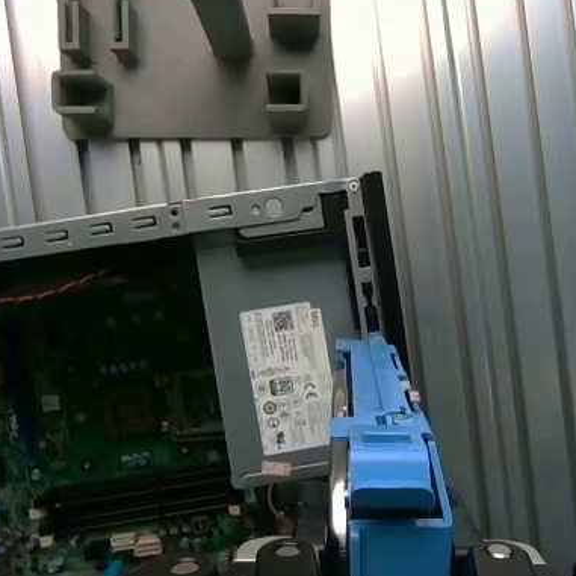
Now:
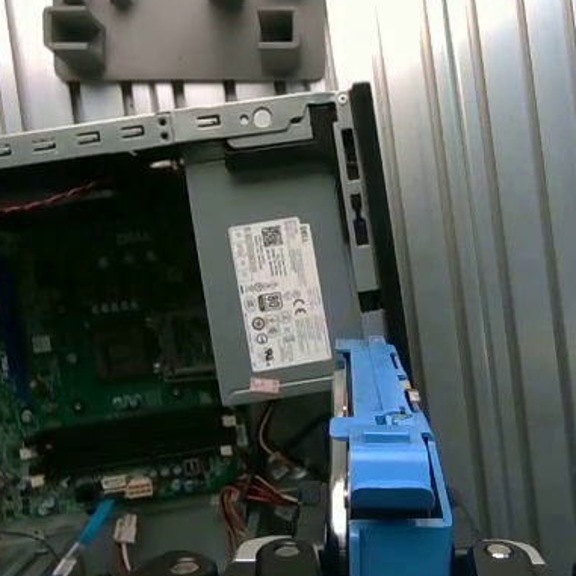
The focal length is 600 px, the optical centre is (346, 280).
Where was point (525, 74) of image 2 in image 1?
[531, 130]
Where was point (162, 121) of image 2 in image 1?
[174, 212]
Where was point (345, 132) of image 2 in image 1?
[356, 219]
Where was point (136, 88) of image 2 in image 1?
[144, 145]
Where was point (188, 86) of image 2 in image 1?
[195, 144]
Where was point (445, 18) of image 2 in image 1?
[452, 75]
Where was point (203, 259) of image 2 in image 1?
[214, 344]
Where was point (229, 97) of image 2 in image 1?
[236, 157]
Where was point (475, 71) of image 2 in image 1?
[482, 127]
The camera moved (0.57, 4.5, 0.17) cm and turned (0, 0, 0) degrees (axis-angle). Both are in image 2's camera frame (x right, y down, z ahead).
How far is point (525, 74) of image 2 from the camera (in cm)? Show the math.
Match in image 1: (531, 130)
Lens distortion: small
Without the rotation = (531, 130) rotated by (0, 0, 0) degrees = (531, 130)
Shift in y = 130 - 74 = 56 px
Pixels from centre = 130 - 280 = -150 px
Depth = (focal length * move down - pixels from centre * move ahead) / shift = (600 * 4.5 - (-150) * 0.17) / 56 = (2700 - (-25.5)) / 56 = 2725.5 / 56 = 48.7 cm
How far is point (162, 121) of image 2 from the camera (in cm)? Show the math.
Match in image 1: (174, 212)
Lens distortion: small
Without the rotation = (174, 212) rotated by (0, 0, 0) degrees = (174, 212)
Shift in y = 212 - 121 = 91 px
Pixels from centre = 212 - 280 = -68 px
Depth = (focal length * move down - pixels from centre * move ahead) / shift = (600 * 4.5 - (-68) * 0.17) / 91 = (2700 - (-11.56)) / 91 = 2711.56 / 91 = 29.8 cm
